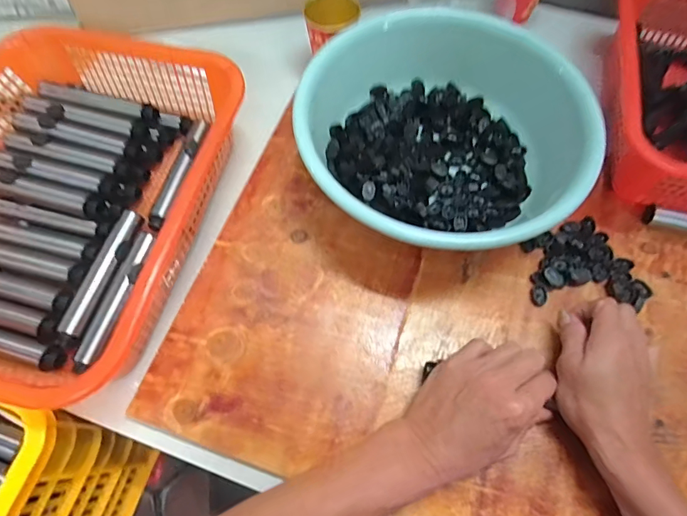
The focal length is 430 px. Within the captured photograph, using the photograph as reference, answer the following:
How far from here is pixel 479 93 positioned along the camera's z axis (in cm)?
52.9

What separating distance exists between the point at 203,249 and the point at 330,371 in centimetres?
20.5

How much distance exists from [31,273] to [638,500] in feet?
1.91

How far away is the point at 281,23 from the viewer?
2.098ft

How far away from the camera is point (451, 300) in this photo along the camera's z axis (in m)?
0.45

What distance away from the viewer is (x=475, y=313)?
43.9 centimetres

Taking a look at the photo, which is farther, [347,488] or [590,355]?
[590,355]

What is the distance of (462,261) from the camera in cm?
46.1

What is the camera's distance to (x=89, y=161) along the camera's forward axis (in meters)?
0.47

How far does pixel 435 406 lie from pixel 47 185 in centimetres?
45.5

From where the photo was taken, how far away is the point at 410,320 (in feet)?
1.44

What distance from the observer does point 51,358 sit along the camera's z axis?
0.41 meters

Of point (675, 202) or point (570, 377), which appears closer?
point (570, 377)

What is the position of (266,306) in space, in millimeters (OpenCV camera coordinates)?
(-79, 50, 443)

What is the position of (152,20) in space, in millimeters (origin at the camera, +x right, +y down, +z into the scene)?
(-278, -346, 620)

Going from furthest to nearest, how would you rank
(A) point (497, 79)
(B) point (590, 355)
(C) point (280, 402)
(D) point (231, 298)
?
(A) point (497, 79)
(D) point (231, 298)
(C) point (280, 402)
(B) point (590, 355)

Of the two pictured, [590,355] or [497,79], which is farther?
[497,79]

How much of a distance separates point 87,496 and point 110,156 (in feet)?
1.26

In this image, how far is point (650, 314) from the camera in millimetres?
438

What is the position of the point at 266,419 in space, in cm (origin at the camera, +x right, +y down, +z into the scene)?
(-7.1, 14.9, 39.6)

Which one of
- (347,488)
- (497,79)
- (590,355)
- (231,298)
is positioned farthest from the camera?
(497,79)

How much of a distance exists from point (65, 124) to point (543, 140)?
0.55 metres

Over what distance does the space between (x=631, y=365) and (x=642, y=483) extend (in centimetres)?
8.9
